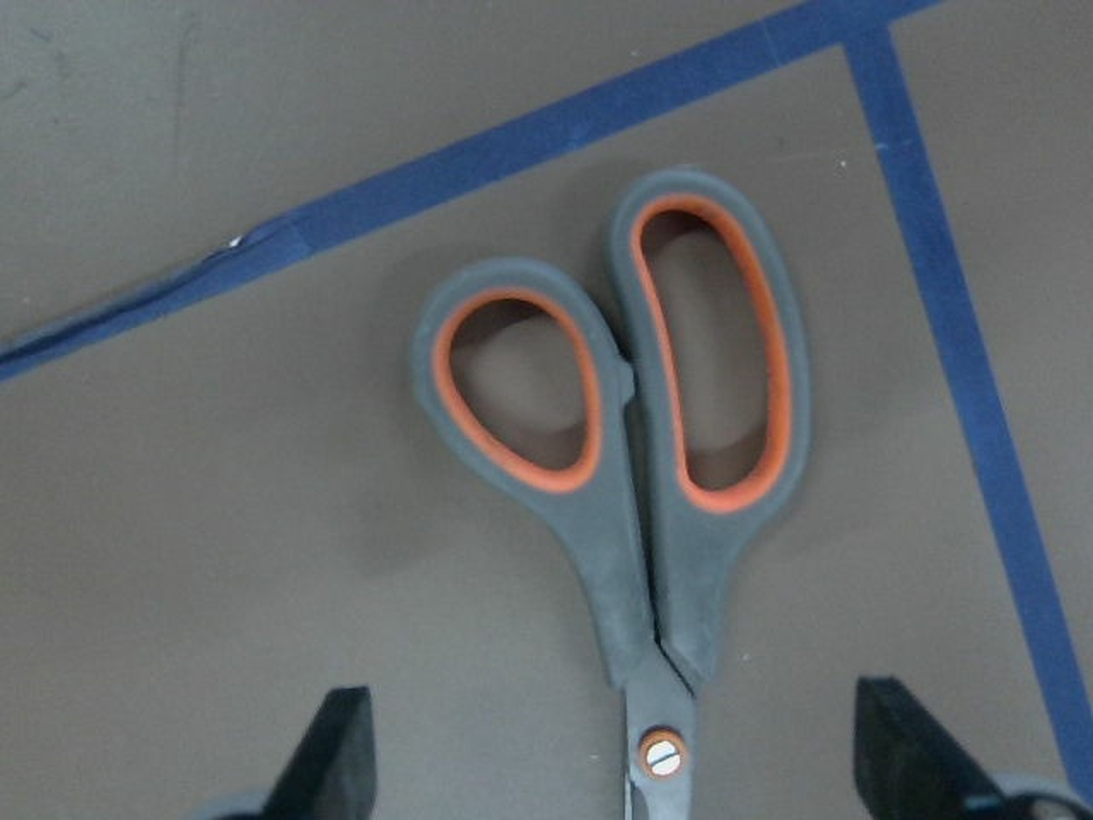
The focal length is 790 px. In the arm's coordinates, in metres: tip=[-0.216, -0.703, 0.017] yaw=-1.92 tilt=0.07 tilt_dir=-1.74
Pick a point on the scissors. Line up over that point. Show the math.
Scissors: at (658, 605)
Where the gripper would land: (604, 682)
Offset right in the image ≈ 0.011 m
Offset up in the image ≈ 0.017 m
Image right, in the arm's axes = (cos(yaw), sin(yaw)) = (cos(-1.92), sin(-1.92)) = (-0.342, -0.940)
Image up, in the arm's axes = (-sin(yaw), cos(yaw)) = (0.940, -0.342)
Move = offset right × image right + offset up × image up = 0.011 × (-0.342, -0.940) + 0.017 × (0.940, -0.342) = (0.012, -0.016) m
New position = tip + move = (-0.216, -0.703) + (0.012, -0.016) = (-0.204, -0.719) m
Distance to move = √(0.012² + (-0.016)²) = 0.02000 m
Lined up before moving (within 0.02 m)? 0.02000 ≥ 0.02, so no
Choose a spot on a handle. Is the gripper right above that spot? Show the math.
Handle: at (704, 528)
Where the gripper would land: (604, 682)
Offset right in the image ≈ 0.020 m
Offset up in the image ≈ 0.034 m
Image right, in the arm's axes = (cos(yaw), sin(yaw)) = (cos(-1.92), sin(-1.92)) = (-0.342, -0.940)
Image up, in the arm's axes = (-sin(yaw), cos(yaw)) = (0.940, -0.342)
Move = offset right × image right + offset up × image up = 0.020 × (-0.342, -0.940) + 0.034 × (0.940, -0.342) = (0.025, -0.030) m
New position = tip + move = (-0.216, -0.703) + (0.025, -0.030) = (-0.191, -0.733) m
Distance to move = √(0.025² + (-0.030)²) = 0.039 m
Lined up (within 0.02 m)? 0.039 ≥ 0.02, so no
